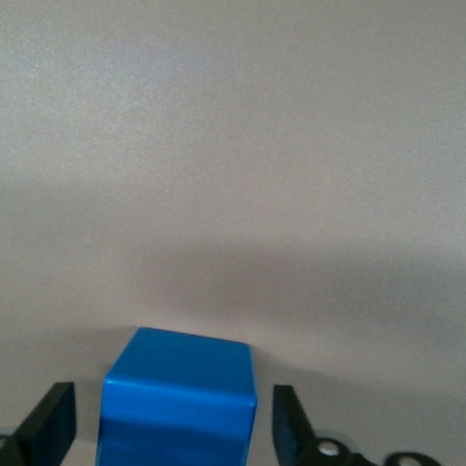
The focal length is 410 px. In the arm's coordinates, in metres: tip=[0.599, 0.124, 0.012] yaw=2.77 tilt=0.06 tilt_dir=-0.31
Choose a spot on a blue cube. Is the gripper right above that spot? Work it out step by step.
Blue cube: pixel (176, 419)
Spot straight below the gripper: (177, 400)
Error right in the image ≈ 0.004 m
Error up in the image ≈ 0.009 m, after correcting for the viewing angle (in raw pixels, the point is below the landing spot)
Image right, in the arm's axes = (cos(yaw), sin(yaw)) = (cos(2.77), sin(2.77)) = (-0.932, 0.363)
Image up, in the arm's axes = (-sin(yaw), cos(yaw)) = (-0.363, -0.932)
Move = error right · image right + error up · image up = 0.004 · (-0.932, 0.363) + 0.009 · (-0.363, -0.932) = (-0.007, -0.007) m
Goal = tip + move = (0.599, 0.124) + (-0.007, -0.007) = (0.592, 0.117) m
Distance to move = √((-0.007)² + (-0.007)²) = 0.010 m
Lined up (within 0.02 m)? 0.010 < 0.02, so yes
